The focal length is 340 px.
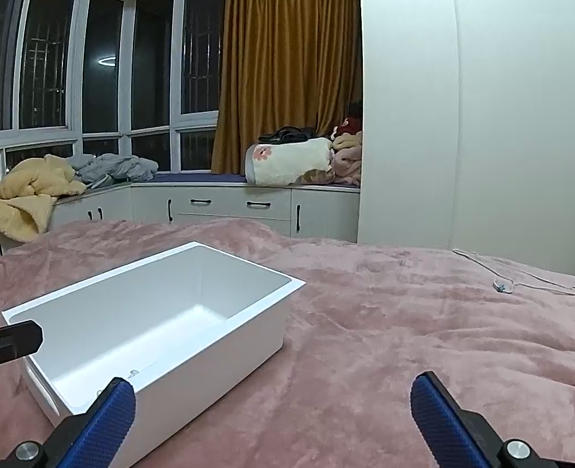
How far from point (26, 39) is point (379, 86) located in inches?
91.79

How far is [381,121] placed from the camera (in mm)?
1259

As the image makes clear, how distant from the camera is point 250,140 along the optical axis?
2201mm

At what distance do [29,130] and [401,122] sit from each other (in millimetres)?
2217

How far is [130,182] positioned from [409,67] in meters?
1.730

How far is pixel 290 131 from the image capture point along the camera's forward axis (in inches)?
69.06

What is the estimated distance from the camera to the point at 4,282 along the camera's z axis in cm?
60.1

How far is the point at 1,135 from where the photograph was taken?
1.528 meters

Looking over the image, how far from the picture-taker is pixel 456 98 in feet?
3.803

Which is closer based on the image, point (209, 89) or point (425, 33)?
point (425, 33)

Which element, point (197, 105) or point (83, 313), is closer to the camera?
point (83, 313)

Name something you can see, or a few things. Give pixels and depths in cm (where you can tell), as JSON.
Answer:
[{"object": "window bench", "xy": [191, 198]}, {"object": "thin silver necklace", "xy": [505, 287]}, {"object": "pink blanket", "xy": [386, 410], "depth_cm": 31.9}, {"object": "box", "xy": [217, 348], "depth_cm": 29.1}]

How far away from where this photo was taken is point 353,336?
46.1 centimetres

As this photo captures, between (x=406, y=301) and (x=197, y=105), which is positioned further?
(x=197, y=105)

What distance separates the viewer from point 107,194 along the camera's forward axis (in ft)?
6.084

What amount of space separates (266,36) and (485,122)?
5.111 feet

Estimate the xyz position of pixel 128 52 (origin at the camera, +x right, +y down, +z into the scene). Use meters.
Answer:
(-1.361, -1.650, 2.490)

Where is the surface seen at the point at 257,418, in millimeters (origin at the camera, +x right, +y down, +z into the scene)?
(-29, 182, 306)
